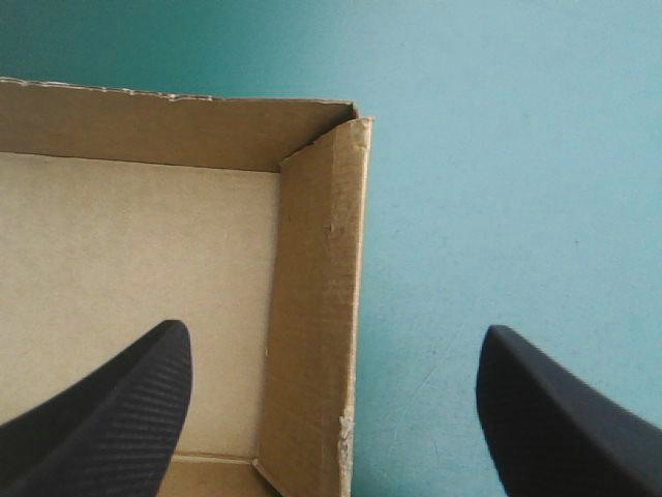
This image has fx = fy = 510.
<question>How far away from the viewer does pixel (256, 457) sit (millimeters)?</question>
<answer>Roughly 300 millimeters</answer>
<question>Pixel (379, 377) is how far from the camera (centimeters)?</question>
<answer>Roughly 31.3 centimeters</answer>
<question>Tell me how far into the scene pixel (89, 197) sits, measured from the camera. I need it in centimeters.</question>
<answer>Roughly 31.8 centimeters</answer>
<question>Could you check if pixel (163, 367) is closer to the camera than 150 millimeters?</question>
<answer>Yes</answer>
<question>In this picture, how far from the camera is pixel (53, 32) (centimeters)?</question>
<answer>Roughly 34.5 centimeters</answer>
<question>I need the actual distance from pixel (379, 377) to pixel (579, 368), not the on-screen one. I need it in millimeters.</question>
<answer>Roughly 124 millimeters</answer>
